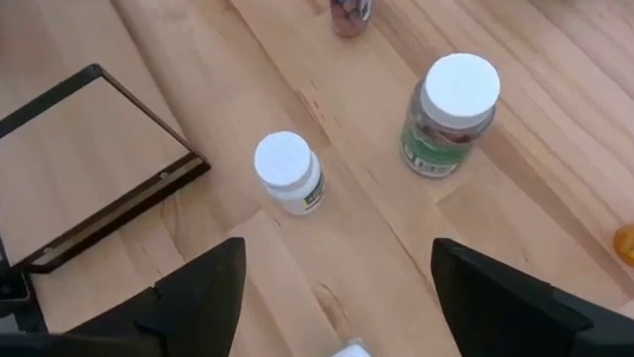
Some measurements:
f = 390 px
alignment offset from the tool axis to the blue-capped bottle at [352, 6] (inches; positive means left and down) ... (-1, -3)
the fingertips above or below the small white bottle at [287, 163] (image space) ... below
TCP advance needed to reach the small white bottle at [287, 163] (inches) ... 7
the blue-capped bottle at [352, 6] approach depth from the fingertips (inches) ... 12
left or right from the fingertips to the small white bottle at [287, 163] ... left
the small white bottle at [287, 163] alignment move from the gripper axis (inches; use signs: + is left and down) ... (1, 1)
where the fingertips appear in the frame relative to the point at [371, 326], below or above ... above
